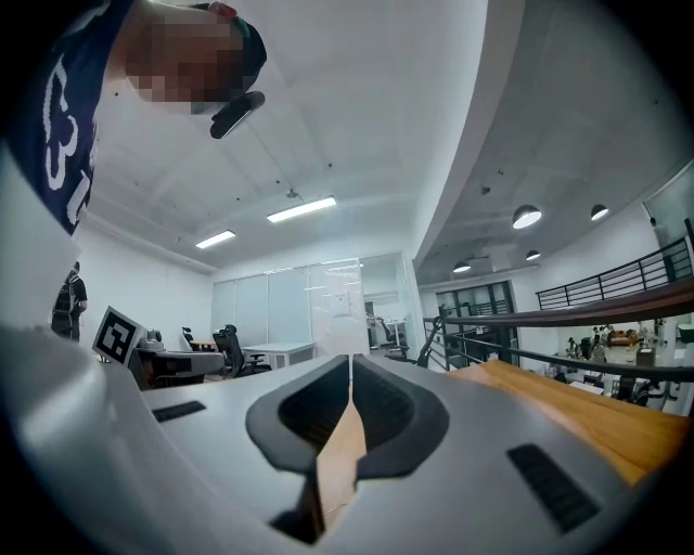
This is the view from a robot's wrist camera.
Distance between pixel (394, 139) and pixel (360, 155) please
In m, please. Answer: 0.64m.
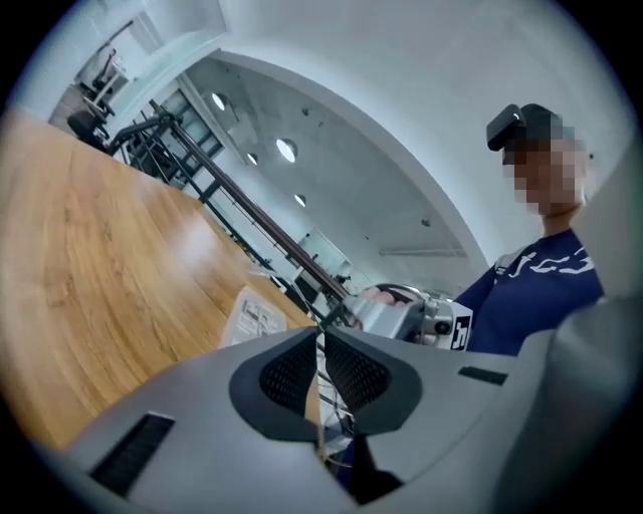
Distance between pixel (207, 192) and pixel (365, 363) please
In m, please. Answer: 1.32m.
